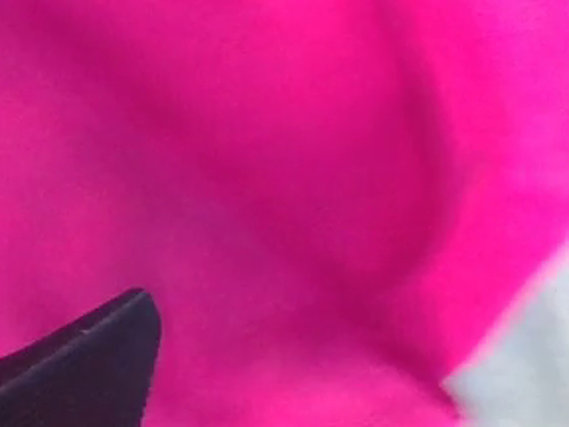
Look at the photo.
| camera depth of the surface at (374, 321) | 7.3 in |
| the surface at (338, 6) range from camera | 6.3 in |
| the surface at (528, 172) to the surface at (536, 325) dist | 1.8 in |
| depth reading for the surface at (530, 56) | 6.6 in |
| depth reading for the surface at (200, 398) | 7.3 in |
